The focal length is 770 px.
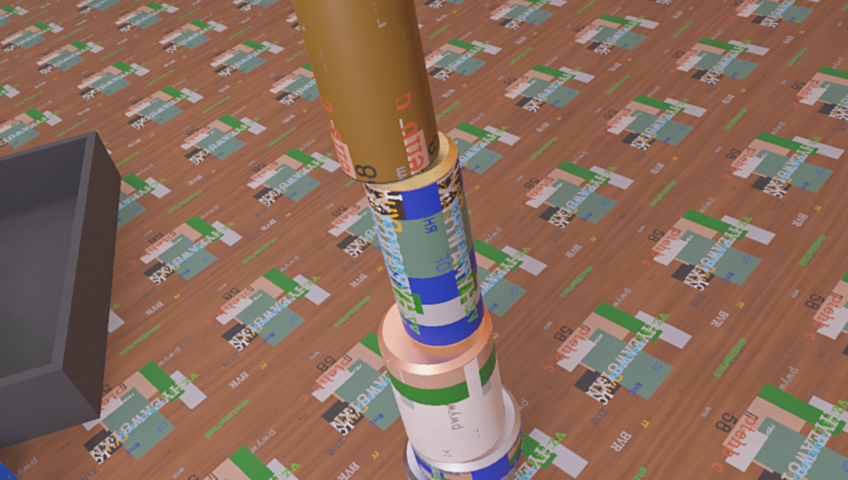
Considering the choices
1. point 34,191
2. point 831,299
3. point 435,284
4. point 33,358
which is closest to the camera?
point 435,284

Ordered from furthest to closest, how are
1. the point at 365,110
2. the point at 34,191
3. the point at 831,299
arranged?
the point at 34,191, the point at 831,299, the point at 365,110

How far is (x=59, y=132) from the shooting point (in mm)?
1127

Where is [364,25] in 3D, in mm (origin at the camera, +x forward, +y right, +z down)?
(323, -25, -91)

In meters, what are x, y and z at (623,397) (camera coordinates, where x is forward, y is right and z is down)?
(0.638, 0.166, 0.131)

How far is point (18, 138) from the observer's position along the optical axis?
3.721 ft

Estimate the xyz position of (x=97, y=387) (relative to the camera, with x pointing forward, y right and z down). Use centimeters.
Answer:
(72.9, -31.1, 14.1)

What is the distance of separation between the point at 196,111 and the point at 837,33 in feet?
2.86

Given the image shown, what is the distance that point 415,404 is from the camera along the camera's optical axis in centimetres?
49.6

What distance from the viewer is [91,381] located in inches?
28.33

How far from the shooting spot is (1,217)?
98.3 centimetres

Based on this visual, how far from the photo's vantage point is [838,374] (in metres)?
0.62

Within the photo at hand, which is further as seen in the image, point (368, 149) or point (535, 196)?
point (535, 196)

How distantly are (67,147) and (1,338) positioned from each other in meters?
0.26

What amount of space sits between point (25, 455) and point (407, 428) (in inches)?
15.41

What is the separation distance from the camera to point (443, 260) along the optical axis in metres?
0.42

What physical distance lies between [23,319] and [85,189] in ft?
0.51

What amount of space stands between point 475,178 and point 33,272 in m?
0.52

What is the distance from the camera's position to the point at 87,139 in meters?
0.95

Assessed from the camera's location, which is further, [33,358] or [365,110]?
[33,358]

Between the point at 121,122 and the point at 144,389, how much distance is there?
0.53 meters

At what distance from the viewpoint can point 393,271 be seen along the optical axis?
1.442ft
